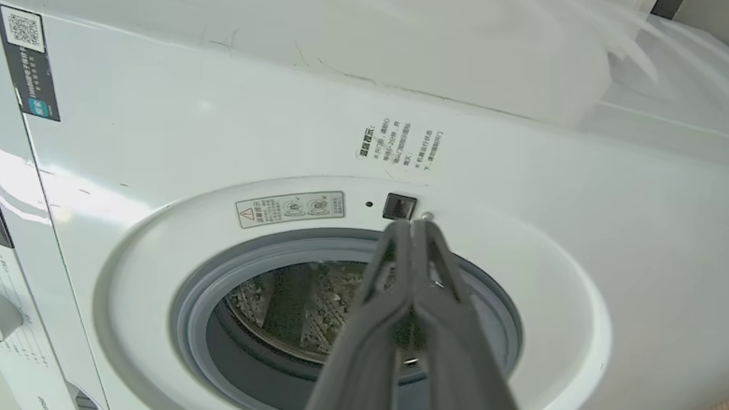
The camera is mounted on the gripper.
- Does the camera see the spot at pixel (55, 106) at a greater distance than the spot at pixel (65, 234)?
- Nope.
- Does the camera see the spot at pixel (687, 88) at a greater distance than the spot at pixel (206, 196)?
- Yep.
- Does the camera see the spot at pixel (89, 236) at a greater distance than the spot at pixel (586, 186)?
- Yep.
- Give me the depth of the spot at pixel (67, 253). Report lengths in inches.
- 14.6 inches.
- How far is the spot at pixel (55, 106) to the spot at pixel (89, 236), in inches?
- 4.3 inches.
